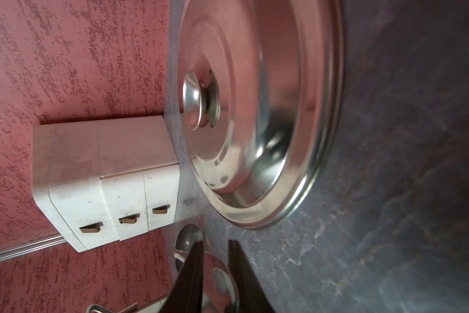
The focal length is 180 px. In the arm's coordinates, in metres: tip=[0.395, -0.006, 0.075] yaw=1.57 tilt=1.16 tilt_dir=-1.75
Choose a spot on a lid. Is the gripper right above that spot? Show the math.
Lid: pixel (233, 51)
Where the gripper would land: (299, 219)
Error right in the image ≈ -0.063 m
Error up in the image ≈ 0.102 m
Image right, in the arm's axes = (cos(yaw), sin(yaw)) = (cos(1.57), sin(1.57)) = (0.001, 1.000)
Image up, in the arm's axes = (-sin(yaw), cos(yaw)) = (-1.000, 0.001)
Move = error right × image right + error up × image up = -0.063 × (0.001, 1.000) + 0.102 × (-1.000, 0.001) = (-0.102, -0.063) m
New position = tip + move = (0.395, -0.006) + (-0.102, -0.063) = (0.293, -0.069) m
Distance to move = √((-0.102)² + (-0.063)²) = 0.120 m
Lined up (within 0.02 m)? 0.120 ≥ 0.02, so no
